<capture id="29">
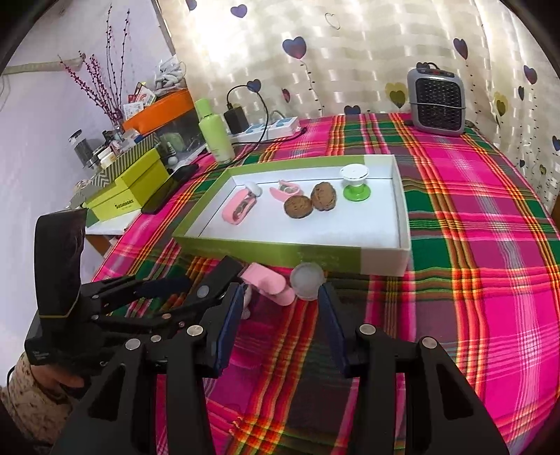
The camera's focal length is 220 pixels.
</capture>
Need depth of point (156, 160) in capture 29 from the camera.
0.482 meters.

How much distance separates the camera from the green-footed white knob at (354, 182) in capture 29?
0.219 meters.

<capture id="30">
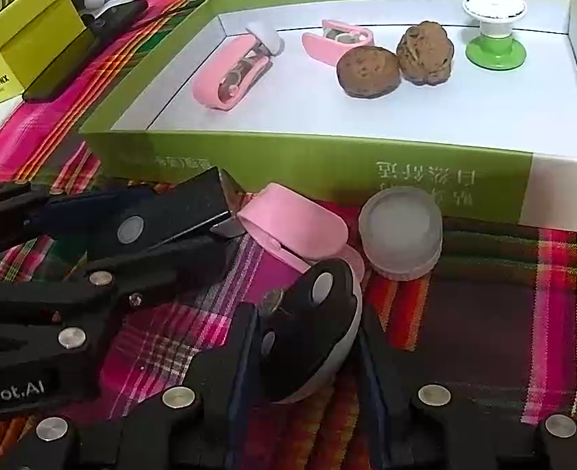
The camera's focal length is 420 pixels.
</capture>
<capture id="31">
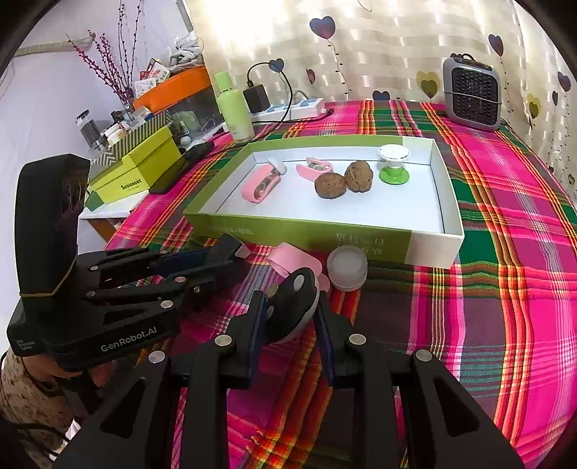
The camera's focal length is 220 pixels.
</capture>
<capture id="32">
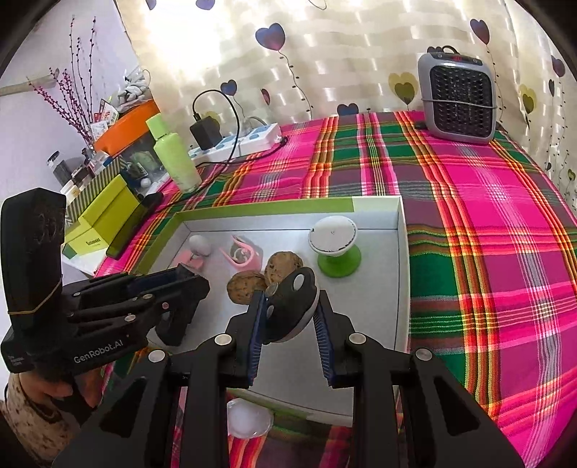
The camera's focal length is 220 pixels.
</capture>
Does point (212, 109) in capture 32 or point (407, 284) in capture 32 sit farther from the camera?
Point (212, 109) in capture 32.

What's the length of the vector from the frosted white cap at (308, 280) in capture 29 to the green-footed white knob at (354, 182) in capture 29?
0.123 meters.

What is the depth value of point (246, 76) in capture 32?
0.404 meters.

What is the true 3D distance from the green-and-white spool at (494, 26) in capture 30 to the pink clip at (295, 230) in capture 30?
0.142 meters.

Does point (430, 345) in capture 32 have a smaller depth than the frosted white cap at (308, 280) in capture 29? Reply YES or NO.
YES.

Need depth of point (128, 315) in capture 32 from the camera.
0.095 meters.

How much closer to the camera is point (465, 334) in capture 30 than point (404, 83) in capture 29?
0.259 meters.

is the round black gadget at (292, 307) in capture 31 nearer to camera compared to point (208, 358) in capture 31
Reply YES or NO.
NO.

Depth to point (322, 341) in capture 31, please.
0.083 meters.

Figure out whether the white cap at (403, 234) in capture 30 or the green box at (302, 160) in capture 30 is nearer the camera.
The white cap.

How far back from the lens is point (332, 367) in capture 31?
0.068 meters.

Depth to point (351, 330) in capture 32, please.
0.085 meters.

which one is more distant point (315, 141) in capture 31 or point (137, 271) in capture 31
Point (315, 141) in capture 31.

